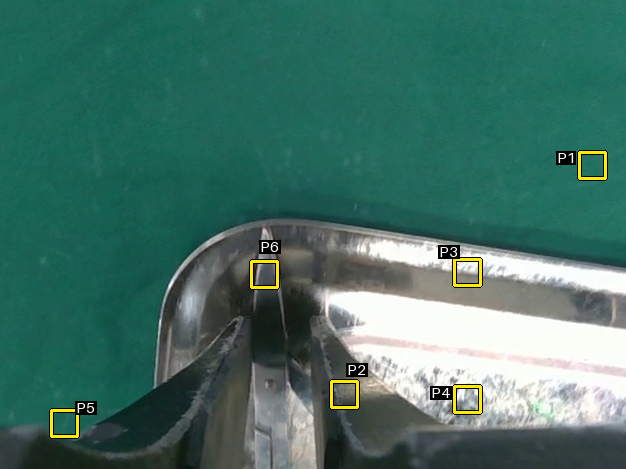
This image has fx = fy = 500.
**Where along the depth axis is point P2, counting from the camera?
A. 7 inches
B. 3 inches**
B

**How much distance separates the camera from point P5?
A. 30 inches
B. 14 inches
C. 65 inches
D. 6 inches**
D

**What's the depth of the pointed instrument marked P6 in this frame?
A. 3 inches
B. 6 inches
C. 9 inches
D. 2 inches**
B

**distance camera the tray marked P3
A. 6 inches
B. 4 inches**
A

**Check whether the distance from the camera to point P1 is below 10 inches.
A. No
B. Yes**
B

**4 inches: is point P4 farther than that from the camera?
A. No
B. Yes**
B

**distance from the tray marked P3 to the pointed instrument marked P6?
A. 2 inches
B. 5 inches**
A

